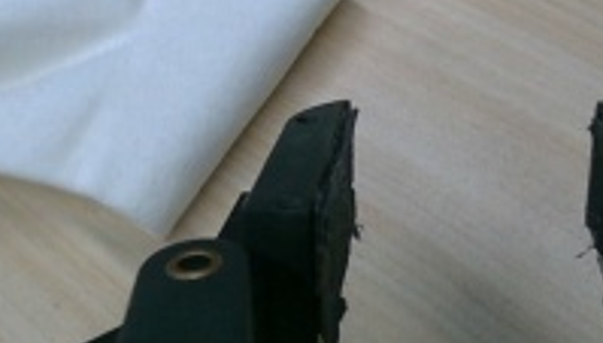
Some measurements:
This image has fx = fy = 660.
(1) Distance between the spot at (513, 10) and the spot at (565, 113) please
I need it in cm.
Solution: 3.3 cm
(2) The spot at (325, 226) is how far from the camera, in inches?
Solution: 3.0 in
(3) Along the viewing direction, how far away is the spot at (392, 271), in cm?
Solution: 13.6 cm
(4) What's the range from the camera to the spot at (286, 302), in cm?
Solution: 7.6 cm
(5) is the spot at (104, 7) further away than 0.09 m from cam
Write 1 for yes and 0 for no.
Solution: 1
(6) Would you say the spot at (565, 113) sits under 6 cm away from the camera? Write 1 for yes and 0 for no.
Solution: 0
